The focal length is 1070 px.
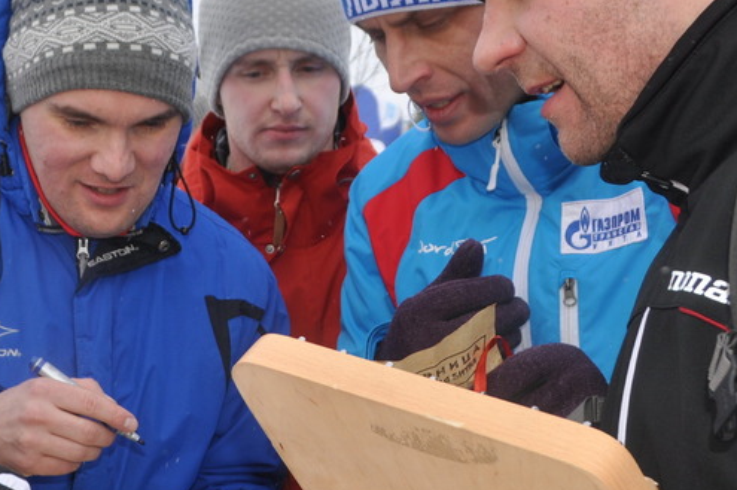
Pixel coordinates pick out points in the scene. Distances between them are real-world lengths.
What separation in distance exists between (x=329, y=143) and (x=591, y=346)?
1.44 meters

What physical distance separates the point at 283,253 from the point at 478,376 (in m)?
1.38

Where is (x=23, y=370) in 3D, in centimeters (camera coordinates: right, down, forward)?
(-73, 26, 220)

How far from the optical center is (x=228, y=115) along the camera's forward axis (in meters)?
3.49

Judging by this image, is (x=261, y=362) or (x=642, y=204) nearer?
(x=261, y=362)

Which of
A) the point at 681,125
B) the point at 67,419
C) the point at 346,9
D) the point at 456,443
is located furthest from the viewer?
the point at 346,9

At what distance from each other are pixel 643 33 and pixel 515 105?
1.09 metres

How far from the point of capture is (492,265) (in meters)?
2.52

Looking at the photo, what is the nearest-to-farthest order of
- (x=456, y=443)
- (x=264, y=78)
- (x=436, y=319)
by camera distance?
(x=456, y=443) → (x=436, y=319) → (x=264, y=78)

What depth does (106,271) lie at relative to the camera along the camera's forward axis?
234 centimetres

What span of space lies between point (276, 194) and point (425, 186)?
2.52 feet

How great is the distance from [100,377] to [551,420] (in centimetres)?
149

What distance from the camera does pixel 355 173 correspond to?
11.5 ft

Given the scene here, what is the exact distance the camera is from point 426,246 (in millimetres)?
2654

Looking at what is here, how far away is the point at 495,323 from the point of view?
7.07 feet

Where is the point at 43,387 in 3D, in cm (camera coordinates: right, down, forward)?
(-60, 26, 191)

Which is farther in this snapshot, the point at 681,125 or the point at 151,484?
the point at 151,484

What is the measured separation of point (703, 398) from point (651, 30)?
50 cm

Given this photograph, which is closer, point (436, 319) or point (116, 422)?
point (116, 422)

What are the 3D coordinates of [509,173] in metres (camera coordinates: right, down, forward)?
(0.31, -0.16, 2.54)

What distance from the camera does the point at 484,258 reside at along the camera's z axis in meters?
2.47

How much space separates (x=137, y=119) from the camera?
236 cm

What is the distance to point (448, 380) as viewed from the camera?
2.00 meters
